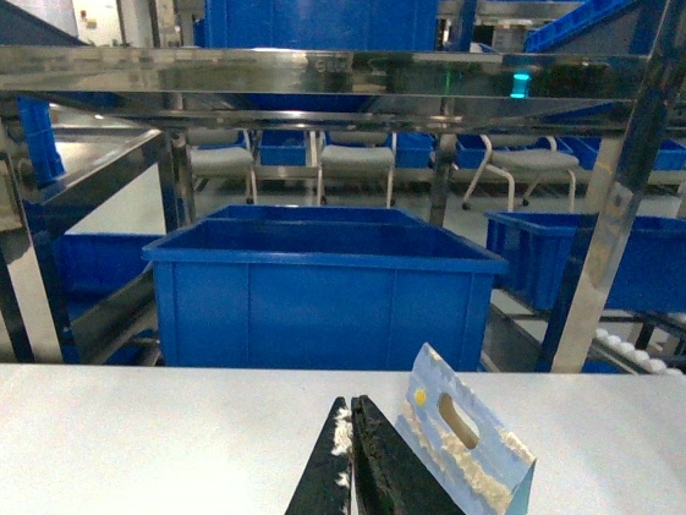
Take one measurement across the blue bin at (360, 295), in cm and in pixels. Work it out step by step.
True size ≈ 44.0 cm
Edges: (157, 292), (488, 298)
Apparent size = √((488 − 157)² + (298 − 292)²) = 331 px
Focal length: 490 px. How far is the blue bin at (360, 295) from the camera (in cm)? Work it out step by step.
Depth = focal length × true size / apparent size = 490 × 44.0 / 331 = 65.1 cm
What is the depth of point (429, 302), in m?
0.649
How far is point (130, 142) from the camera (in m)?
1.074
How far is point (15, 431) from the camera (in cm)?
50.6
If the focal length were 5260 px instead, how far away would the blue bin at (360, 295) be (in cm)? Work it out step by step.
Depth = focal length × true size / apparent size = 5260 × 44.0 / 331 = 699.2 cm
